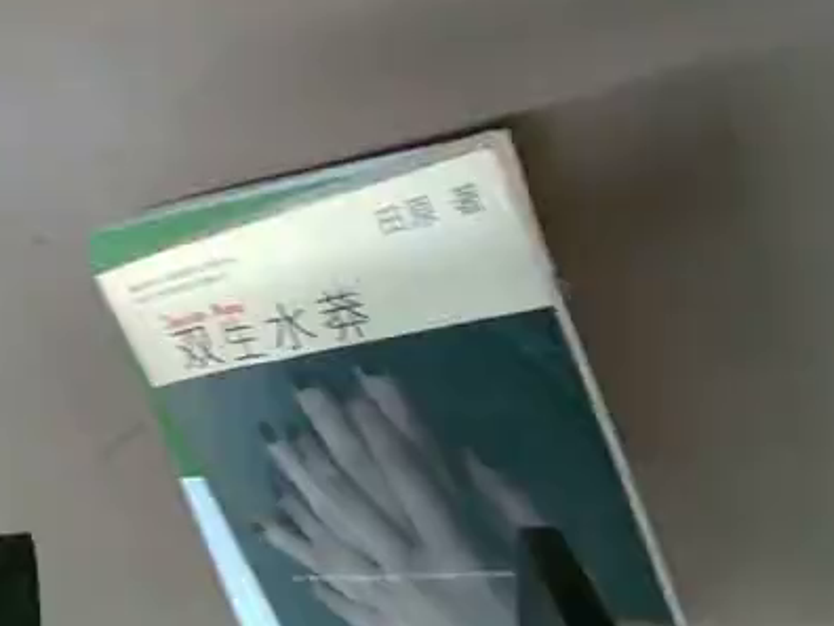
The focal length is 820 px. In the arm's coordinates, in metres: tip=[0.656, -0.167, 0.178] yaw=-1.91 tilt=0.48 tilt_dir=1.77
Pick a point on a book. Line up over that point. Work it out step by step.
Book: pixel (352, 338)
Where the gripper would land: (447, 310)
Offset right in the picture ≈ -0.033 m
Offset up in the picture ≈ -0.017 m
Picture right, in the arm's axes = (cos(yaw), sin(yaw)) = (cos(-1.91), sin(-1.91)) = (-0.333, -0.943)
Picture up, in the arm's axes = (-sin(yaw), cos(yaw)) = (0.943, -0.333)
Move = offset right · picture right + offset up · picture up = -0.033 · (-0.333, -0.943) + (-0.017) · (0.943, -0.333) = (-0.005, 0.037) m
New position = tip + move = (0.656, -0.167) + (-0.005, 0.037) = (0.651, -0.130) m
Distance to move = √((-0.005)² + 0.037²) = 0.037 m
Lined up before the move (within 0.02 m)? 0.037 ≥ 0.02, so no
